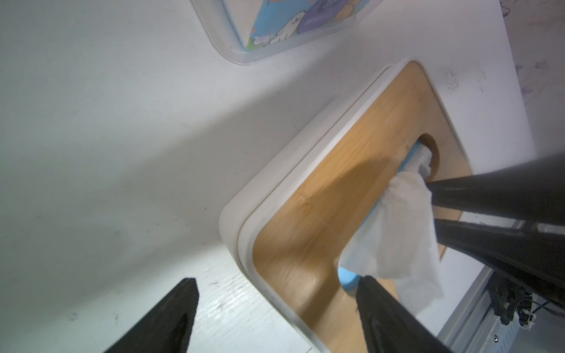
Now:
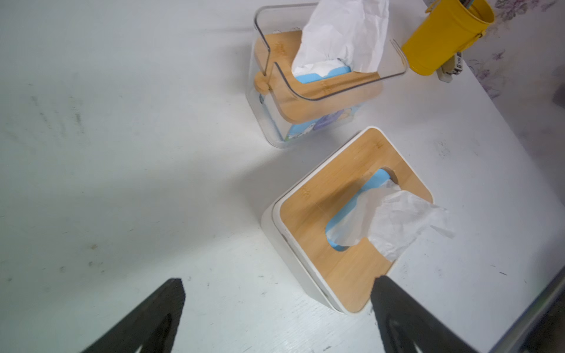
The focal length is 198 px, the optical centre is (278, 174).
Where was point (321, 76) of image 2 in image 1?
out of view
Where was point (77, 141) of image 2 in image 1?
out of view
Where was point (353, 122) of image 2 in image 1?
[355, 28]
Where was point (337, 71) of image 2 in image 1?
out of view
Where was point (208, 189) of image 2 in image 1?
[95, 143]
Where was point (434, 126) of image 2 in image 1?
[448, 48]
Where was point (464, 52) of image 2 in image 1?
out of view
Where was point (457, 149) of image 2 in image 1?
[466, 81]
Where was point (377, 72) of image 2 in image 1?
out of view
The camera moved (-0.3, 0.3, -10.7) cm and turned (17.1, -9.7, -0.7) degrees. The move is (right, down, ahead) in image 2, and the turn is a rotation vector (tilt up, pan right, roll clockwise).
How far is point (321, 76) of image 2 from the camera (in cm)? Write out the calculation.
Same point in image 1: out of view, so can't triangulate
Depth ≈ 26.4 cm
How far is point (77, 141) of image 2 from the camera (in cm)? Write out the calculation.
Same point in image 1: out of view, so can't triangulate
Depth ≈ 22.4 cm
